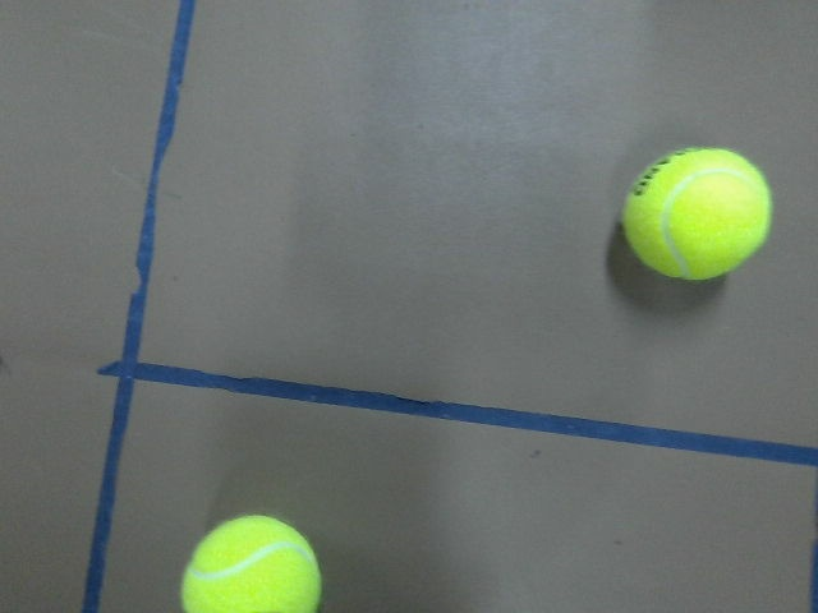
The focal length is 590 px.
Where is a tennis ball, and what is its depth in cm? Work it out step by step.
Position in the image: (697, 216)
Opposite edges: (697, 148), (697, 279)
Apparent size = 279 - 148 = 131 px
Actual size ≈ 6.5 cm
Depth = focal length * actual size / apparent size = 590 * 6.5 / 131 = 29.3 cm
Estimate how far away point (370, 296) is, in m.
0.349
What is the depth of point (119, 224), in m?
0.361
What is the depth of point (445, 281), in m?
0.347
